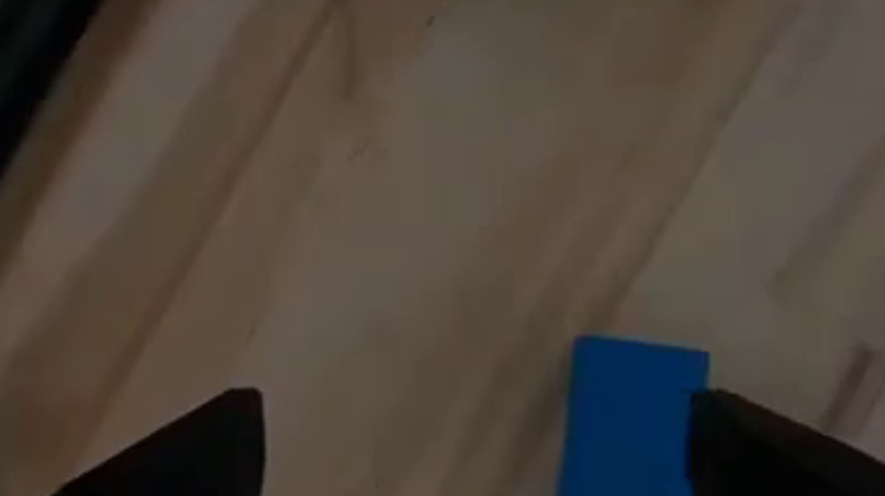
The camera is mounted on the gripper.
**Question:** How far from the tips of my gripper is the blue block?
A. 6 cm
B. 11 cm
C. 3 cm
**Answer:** B.

